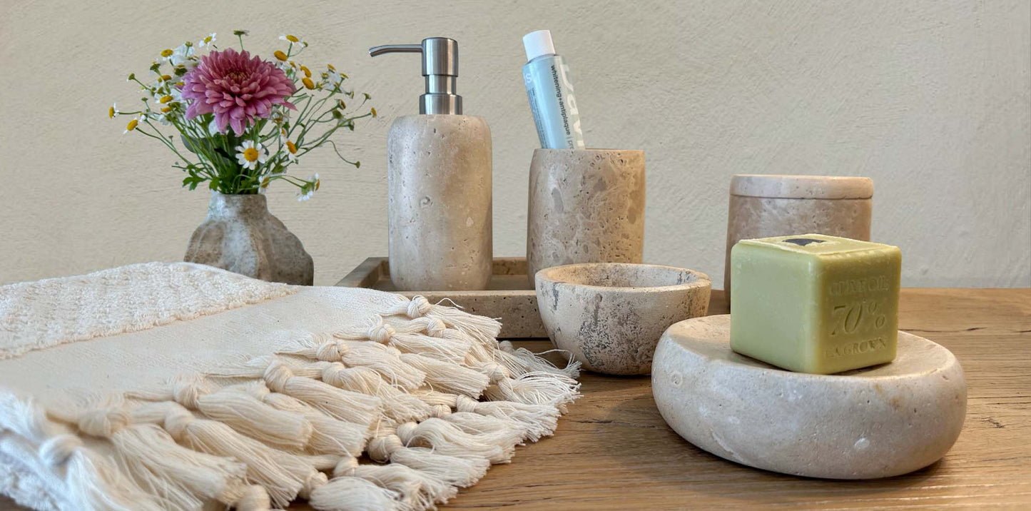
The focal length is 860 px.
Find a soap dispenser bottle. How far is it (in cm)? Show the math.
Position in the image: (439, 183)
Edge pixels: (433, 37), (444, 288)
Span in pixels = sqrt((444 - 433)**2 + (288 - 37)**2) = 251 px
Real span ~ 17.2 cm
Depth = focal length * real span / span in pixels = 860 * 17.2 / 251 = 58.9 cm
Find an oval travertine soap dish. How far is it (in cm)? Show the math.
Position in the image: (810, 405)
Edge pixels: (651, 387), (961, 424)
Span in pixels = sqrt((961 - 651)**2 + (424 - 387)**2) = 312 px
Real span ~ 13.7 cm
Depth = focal length * real span / span in pixels = 860 * 13.7 / 312 = 37.8 cm
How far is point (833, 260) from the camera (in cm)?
37.9
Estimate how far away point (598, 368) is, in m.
0.510
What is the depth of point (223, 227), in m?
0.608
